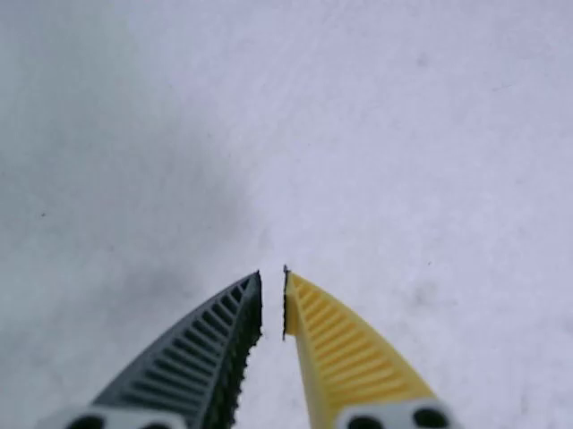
<question>Depth-wise, the spot at pixel column 126, row 391 or the spot at pixel column 348, row 233: which comes first?</question>
<answer>spot at pixel column 126, row 391</answer>
<question>Tell me the distance from the viewpoint to the spot at pixel column 495, row 309. In metres, please. A rough figure will do. Digits only.</question>
<answer>0.17</answer>
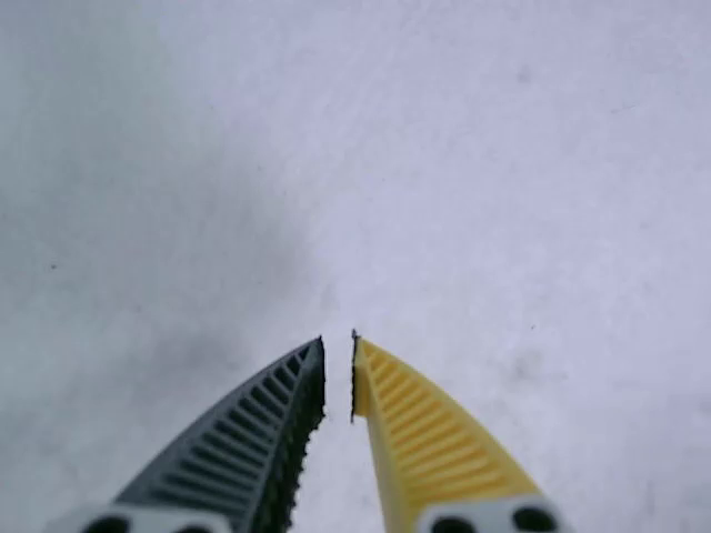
<question>Tell me the distance from the viewpoint to the spot at pixel column 258, row 489. In metres, please. A rough figure will do. Digits only.</question>
<answer>0.08</answer>
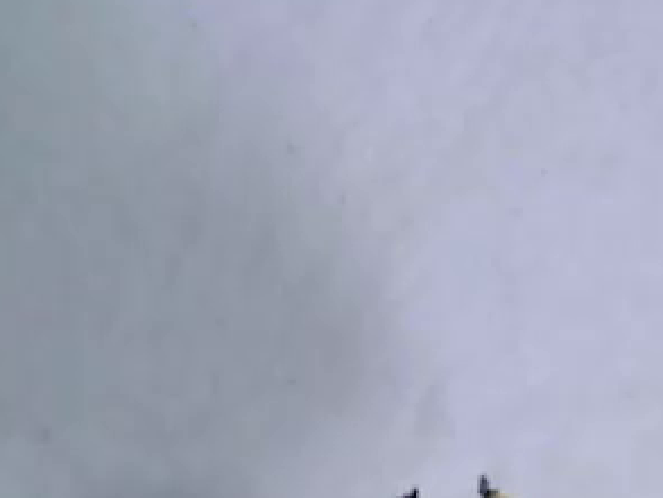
<question>Tell me the distance from the viewpoint to the spot at pixel column 424, row 268. In metres, please. A rough figure will do. Digits only.</question>
<answer>0.16</answer>
